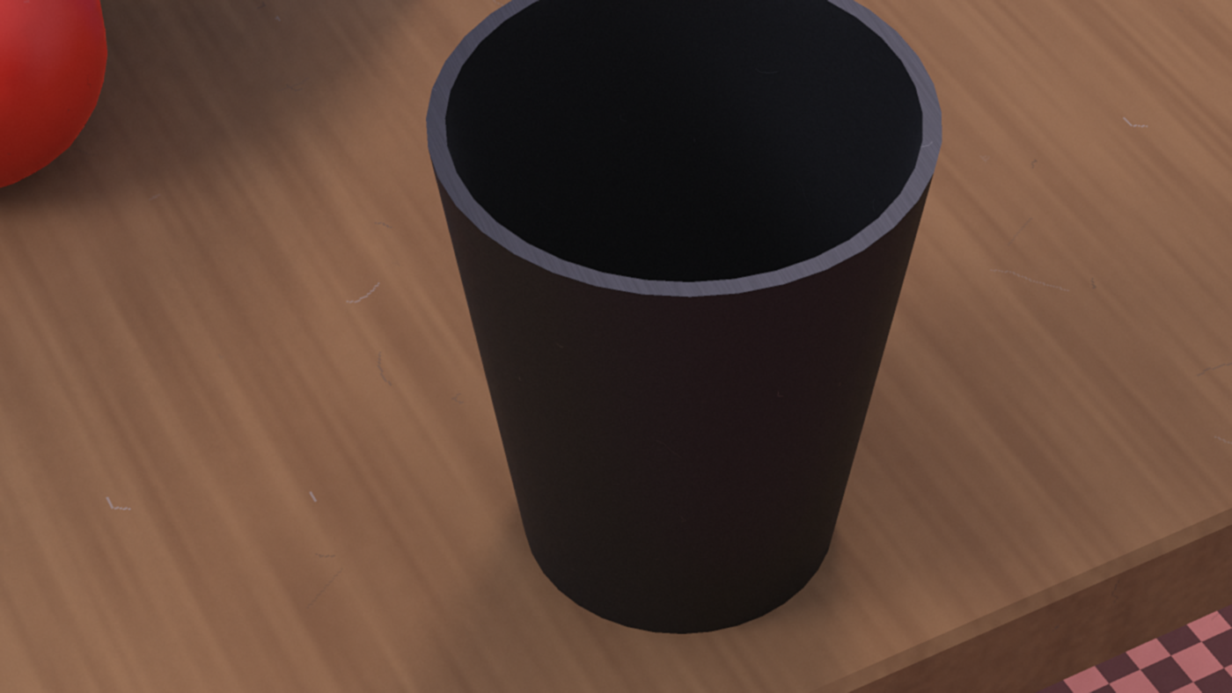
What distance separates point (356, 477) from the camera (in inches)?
19.64

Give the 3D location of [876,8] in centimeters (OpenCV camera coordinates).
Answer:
(5.8, -7.5, 59.4)

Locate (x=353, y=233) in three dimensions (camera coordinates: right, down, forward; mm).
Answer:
(-53, -23, 545)

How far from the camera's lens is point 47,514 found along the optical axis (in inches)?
19.43

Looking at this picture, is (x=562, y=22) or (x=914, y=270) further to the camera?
(x=914, y=270)

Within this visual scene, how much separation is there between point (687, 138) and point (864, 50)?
4.2 cm

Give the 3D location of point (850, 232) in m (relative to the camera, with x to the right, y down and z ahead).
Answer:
(0.040, -0.020, 0.462)

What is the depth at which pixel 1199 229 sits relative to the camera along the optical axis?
54.4 cm

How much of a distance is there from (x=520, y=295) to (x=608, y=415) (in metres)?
0.026

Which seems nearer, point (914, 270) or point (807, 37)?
point (807, 37)

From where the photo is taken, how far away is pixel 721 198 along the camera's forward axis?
478mm

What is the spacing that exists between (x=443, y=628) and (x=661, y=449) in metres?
0.068

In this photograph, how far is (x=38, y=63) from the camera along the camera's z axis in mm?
523

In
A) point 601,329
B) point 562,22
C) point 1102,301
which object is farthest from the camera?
point 1102,301

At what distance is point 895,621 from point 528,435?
0.078 m

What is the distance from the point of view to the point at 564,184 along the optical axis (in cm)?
46.9

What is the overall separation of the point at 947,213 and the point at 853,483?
77 mm

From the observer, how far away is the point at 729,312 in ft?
1.313

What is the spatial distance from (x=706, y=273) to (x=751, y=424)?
0.069 m

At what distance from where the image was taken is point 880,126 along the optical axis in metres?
0.444

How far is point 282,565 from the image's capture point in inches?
19.07

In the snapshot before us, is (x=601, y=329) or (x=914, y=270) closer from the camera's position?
(x=601, y=329)

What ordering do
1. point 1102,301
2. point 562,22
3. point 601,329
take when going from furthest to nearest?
point 1102,301 → point 562,22 → point 601,329
